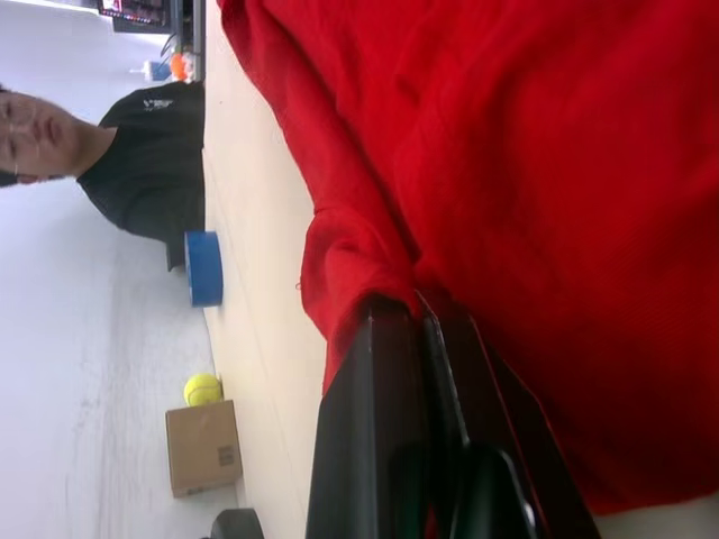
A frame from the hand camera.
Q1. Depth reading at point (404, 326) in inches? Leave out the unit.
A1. 2.8

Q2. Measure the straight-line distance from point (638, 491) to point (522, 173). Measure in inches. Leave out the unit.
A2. 2.2

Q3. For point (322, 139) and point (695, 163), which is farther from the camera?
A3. point (322, 139)

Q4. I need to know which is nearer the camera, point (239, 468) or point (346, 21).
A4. point (346, 21)

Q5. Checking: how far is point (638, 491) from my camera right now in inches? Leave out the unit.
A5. 2.9

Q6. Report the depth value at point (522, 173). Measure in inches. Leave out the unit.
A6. 2.9

